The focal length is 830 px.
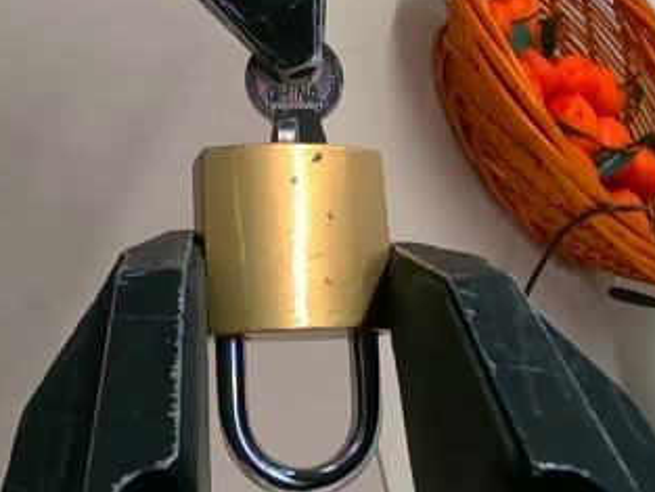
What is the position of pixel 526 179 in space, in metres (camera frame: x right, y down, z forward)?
(0.103, -0.035, 0.445)

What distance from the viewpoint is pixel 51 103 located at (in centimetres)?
28.6

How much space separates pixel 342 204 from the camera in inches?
4.17

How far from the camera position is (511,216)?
0.492 meters

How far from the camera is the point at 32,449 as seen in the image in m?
0.066

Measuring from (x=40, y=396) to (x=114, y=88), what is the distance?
0.259m

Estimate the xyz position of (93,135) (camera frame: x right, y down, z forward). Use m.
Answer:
(-0.085, -0.041, 0.294)

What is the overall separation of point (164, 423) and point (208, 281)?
0.041m

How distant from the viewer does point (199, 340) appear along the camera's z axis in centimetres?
7.8

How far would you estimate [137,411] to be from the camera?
0.066 m

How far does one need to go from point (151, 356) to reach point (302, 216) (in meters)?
0.037

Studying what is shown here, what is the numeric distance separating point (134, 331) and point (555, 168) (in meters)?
0.367

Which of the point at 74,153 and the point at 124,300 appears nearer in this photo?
the point at 124,300

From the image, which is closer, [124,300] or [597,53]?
[124,300]

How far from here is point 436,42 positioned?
0.513 metres

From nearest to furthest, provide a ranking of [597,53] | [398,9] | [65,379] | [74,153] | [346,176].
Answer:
[65,379] < [346,176] < [74,153] < [398,9] < [597,53]

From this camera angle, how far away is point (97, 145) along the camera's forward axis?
29.4 centimetres

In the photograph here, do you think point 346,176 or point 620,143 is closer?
point 346,176

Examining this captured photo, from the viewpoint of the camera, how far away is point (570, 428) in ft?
0.225

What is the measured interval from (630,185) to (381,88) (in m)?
0.200

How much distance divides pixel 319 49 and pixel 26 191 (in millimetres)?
185

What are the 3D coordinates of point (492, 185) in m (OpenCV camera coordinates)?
(0.091, -0.034, 0.474)

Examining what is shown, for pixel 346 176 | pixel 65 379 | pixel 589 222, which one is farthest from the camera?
pixel 589 222
